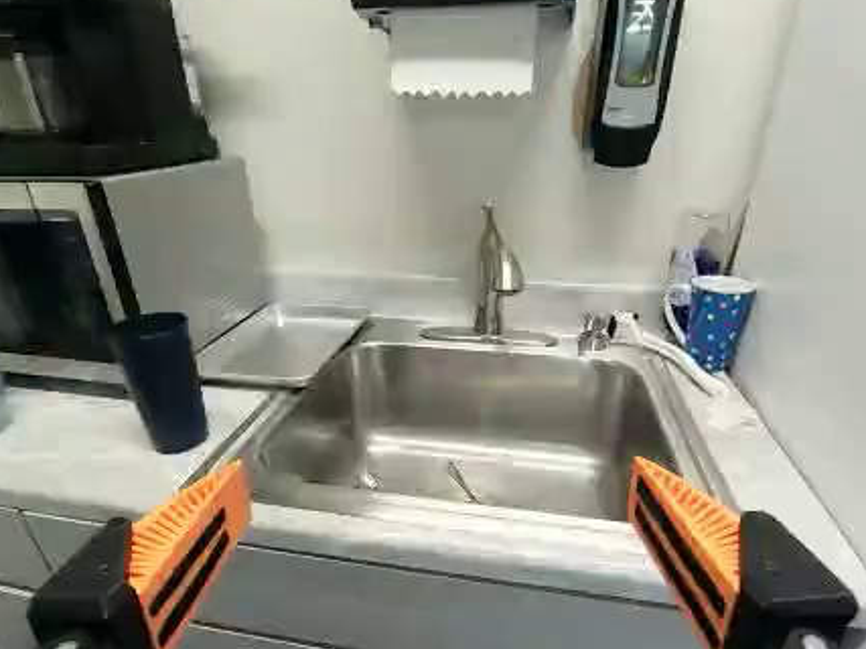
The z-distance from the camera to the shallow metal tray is 91.3 centimetres.
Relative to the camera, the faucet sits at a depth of 69.7 centimetres.
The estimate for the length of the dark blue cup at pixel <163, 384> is 18.0 centimetres.
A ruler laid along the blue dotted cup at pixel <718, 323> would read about 14.1 centimetres.
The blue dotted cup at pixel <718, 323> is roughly 7.8 centimetres across.
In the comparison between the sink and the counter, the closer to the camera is the counter.
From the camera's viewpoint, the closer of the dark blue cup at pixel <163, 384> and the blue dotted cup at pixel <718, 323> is the dark blue cup.
